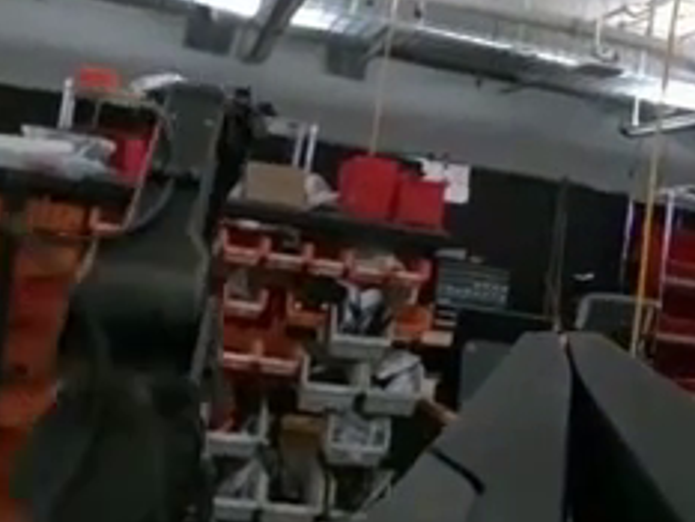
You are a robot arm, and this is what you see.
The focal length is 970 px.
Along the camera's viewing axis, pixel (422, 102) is 5414 mm out.
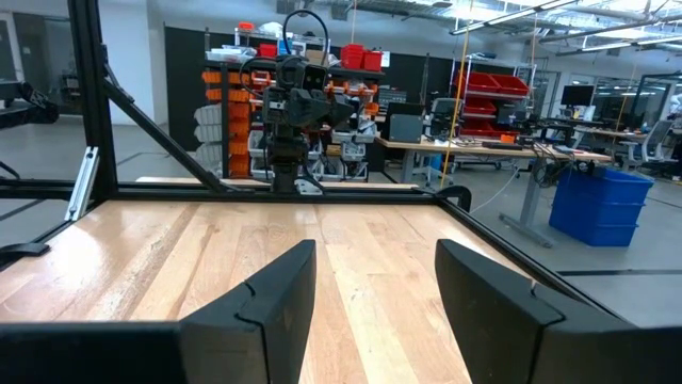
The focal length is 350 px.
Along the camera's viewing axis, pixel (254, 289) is 71 mm out.
